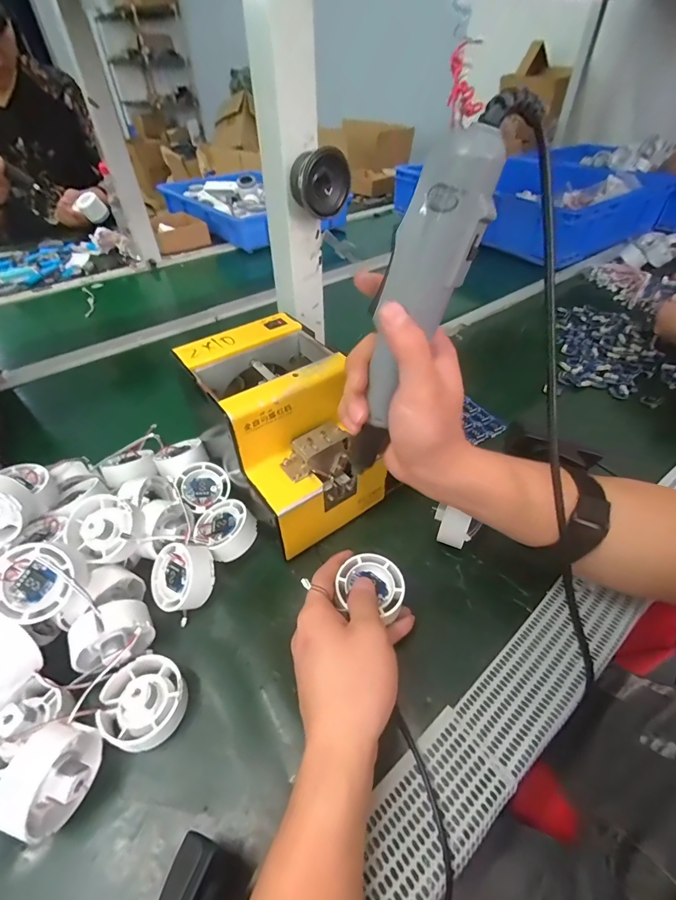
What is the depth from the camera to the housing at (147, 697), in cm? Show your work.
Edge pixels: (142, 655), (142, 752)
Physical size parallel to the image plane ≈ 7.0 cm
Apparent size = 752 - 655 = 97 px
Focal length ≈ 390 px
Depth = focal length * physical size / apparent size = 390 * 7.0 / 97 = 28.1 cm
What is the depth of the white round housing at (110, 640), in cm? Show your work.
Edge pixels: (68, 650), (151, 619)
Physical size parallel to the image plane ≈ 6.7 cm
Apparent size = sqrt((151 - 68)^2 + (650 - 619)^2) = 89 px
Depth = focal length * physical size / apparent size = 390 * 6.7 / 89 = 29.4 cm
